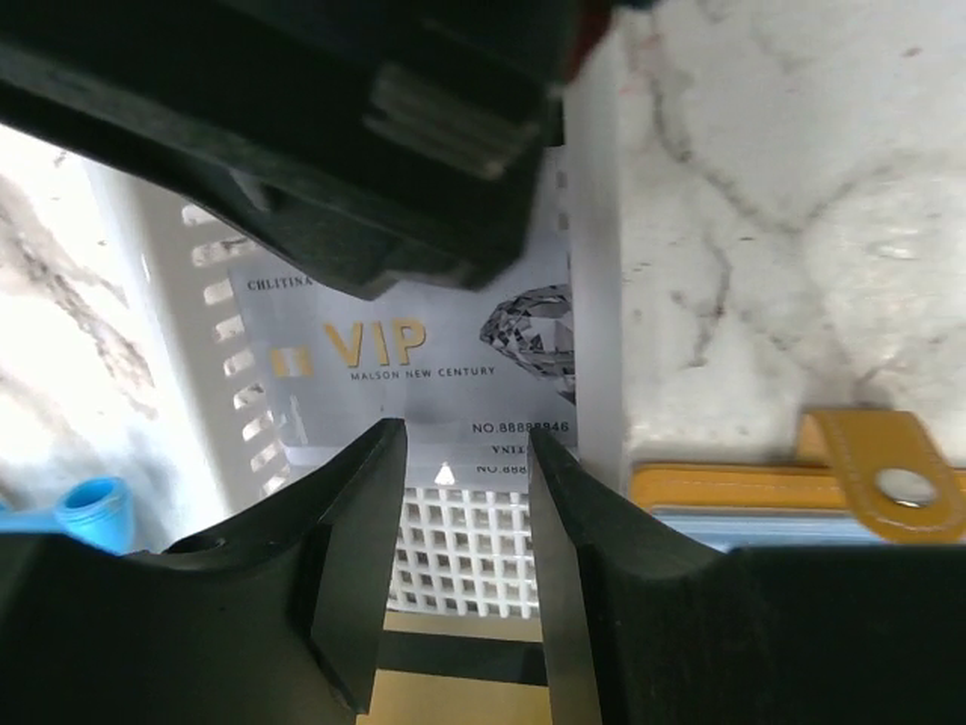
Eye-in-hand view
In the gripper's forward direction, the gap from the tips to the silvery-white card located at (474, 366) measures 0.9 inches.
